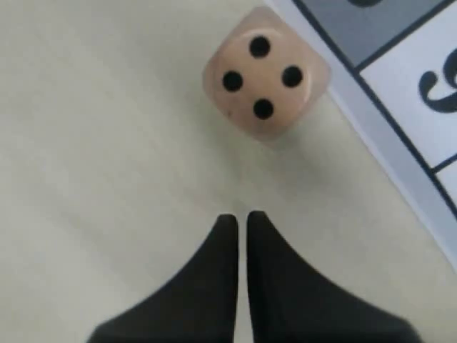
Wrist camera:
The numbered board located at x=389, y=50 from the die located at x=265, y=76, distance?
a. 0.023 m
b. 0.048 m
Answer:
b
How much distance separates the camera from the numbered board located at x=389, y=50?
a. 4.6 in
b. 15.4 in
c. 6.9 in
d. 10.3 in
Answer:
a
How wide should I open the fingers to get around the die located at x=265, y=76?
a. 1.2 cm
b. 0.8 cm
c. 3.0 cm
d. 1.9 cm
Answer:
c
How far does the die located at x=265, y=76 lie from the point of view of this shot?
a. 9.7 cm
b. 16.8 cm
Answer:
a
